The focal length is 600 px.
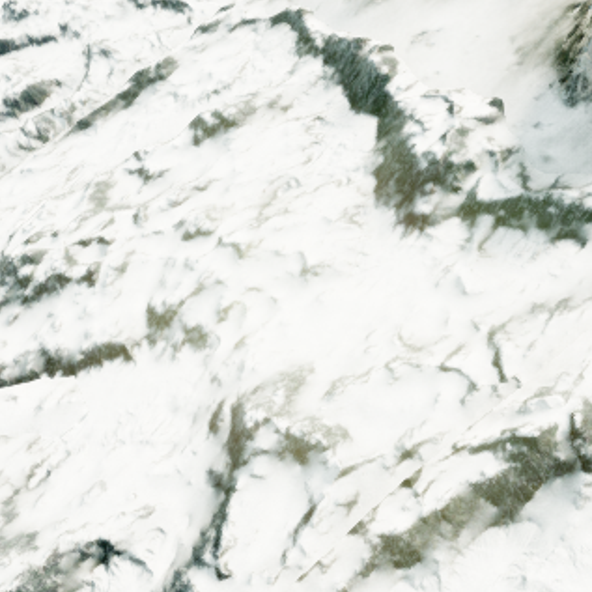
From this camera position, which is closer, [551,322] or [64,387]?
[551,322]

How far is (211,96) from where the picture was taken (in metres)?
7.02

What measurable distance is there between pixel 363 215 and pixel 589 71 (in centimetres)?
199

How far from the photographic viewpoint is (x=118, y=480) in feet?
14.4

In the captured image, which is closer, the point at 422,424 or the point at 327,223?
the point at 422,424

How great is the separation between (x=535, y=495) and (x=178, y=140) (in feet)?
16.3

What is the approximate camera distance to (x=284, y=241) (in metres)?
5.05

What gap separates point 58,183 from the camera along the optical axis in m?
7.15

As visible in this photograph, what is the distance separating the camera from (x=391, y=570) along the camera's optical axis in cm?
331

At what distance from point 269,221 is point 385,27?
8.66 feet

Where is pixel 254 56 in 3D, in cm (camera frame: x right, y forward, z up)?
(-46, 711, 278)

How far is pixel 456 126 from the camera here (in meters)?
4.84

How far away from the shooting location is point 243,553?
11.9ft

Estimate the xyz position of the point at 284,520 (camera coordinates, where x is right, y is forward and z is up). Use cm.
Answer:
(-6, 368, -139)

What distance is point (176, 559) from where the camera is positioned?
390cm

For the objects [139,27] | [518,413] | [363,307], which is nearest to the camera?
[518,413]

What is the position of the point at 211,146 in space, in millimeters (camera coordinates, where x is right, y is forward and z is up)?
(-840, 6238, 1520)

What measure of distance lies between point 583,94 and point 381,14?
2.72 meters

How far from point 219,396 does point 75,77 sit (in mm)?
6124

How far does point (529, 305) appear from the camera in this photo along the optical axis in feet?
12.7

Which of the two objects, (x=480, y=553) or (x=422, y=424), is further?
(x=422, y=424)

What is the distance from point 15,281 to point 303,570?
4.07 metres

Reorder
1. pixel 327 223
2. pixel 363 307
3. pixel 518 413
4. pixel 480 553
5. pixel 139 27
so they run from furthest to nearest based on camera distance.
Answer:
pixel 139 27 → pixel 327 223 → pixel 363 307 → pixel 518 413 → pixel 480 553
